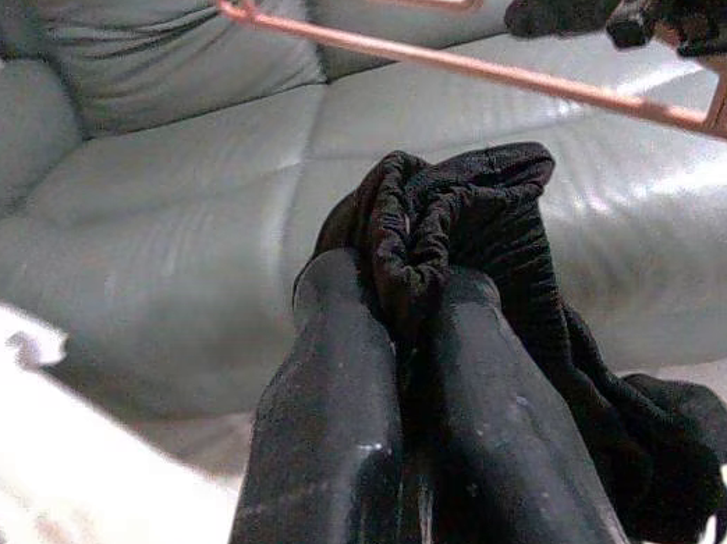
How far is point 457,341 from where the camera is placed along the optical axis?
0.228 ft

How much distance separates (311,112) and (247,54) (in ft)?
0.585

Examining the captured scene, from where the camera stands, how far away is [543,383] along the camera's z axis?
0.067 meters

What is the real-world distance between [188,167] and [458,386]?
0.844m

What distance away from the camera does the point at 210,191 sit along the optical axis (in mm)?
792

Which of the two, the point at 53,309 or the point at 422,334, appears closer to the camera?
the point at 422,334

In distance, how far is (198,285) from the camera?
26.11 inches

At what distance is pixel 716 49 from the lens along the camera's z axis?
205mm

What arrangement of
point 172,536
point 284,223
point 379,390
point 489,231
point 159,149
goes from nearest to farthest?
point 379,390 < point 489,231 < point 172,536 < point 284,223 < point 159,149

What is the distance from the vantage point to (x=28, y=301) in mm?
723

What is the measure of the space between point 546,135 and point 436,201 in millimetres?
636

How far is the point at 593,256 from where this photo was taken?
584 millimetres

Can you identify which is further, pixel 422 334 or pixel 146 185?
pixel 146 185

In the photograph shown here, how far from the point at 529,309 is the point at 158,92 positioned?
38.93 inches

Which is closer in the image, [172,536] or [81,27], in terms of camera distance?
[172,536]

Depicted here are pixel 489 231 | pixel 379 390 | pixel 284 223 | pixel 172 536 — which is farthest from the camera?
pixel 284 223

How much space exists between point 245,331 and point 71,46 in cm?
66.4

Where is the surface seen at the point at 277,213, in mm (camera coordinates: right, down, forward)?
(-106, -72, 689)

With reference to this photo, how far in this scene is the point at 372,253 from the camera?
8.5 cm

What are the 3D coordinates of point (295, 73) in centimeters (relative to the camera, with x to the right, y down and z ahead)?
(-12.0, -34.9, 97.1)

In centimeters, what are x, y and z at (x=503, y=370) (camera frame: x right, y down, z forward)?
(1.6, 1.1, 6.5)

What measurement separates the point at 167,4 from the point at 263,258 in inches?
21.54

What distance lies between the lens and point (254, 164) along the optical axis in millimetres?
804
